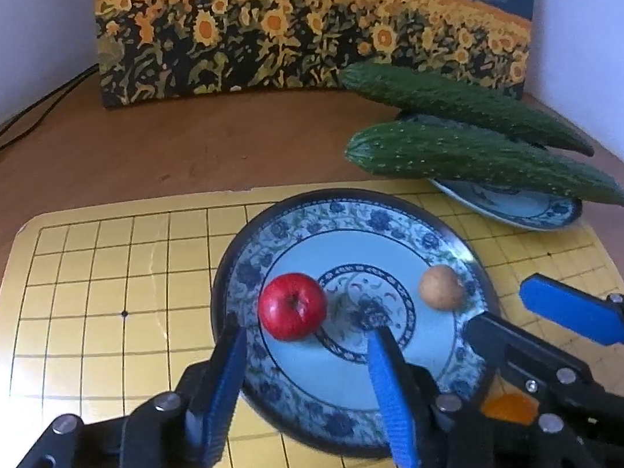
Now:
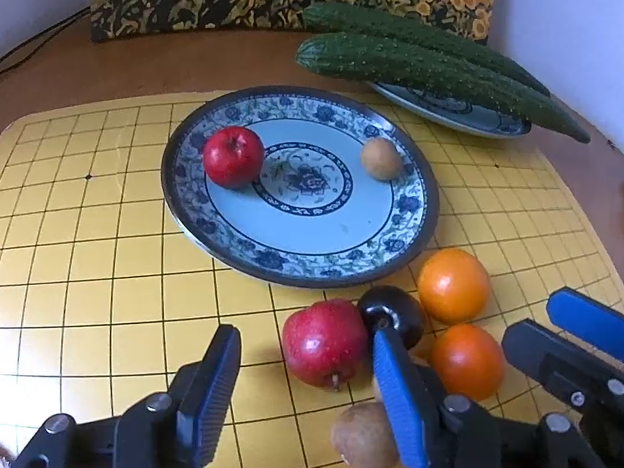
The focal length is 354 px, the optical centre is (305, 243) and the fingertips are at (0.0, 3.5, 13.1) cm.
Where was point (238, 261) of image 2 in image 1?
[308, 434]
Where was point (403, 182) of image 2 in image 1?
[465, 306]
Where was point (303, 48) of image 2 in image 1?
[354, 143]
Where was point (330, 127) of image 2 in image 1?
[386, 237]
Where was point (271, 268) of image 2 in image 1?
[342, 437]
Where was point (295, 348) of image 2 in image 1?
out of view
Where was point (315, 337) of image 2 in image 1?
out of view
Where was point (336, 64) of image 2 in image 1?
[392, 164]
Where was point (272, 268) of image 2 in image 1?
[343, 436]
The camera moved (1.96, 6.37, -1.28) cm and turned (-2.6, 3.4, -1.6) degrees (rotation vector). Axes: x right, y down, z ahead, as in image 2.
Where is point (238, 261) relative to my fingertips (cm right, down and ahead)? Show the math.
In image 1: (308, 434)
Lens distortion: too large to triangulate
Estimated depth ~ 14.1 cm
Right of the camera = (x - centre x) * depth / focal length = (238 - 305) * 14.1 / 354 = -2.7 cm
Down from the camera = (y - centre y) * depth / focal length = (261 - 243) * 14.1 / 354 = 0.7 cm
Offset = (right, down, depth) - fingertips = (-2.7, 0.7, 14.1) - (0.0, 3.5, 13.1) = (-2.7, -2.8, 1.0) cm
If I closed now, would that point be between the fingertips? no
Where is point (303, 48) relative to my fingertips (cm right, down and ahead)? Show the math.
In image 1: (354, 143)
Lens distortion: too large to triangulate
Estimated depth ~ 20.8 cm
Right of the camera ~ -0.1 cm
Down from the camera ~ -12.9 cm
Offset = (right, down, depth) - fingertips = (-0.1, -12.9, 20.8) - (0.0, 3.5, 13.1) = (-0.1, -16.4, 7.7) cm
If I closed now, would that point be between the fingertips? no
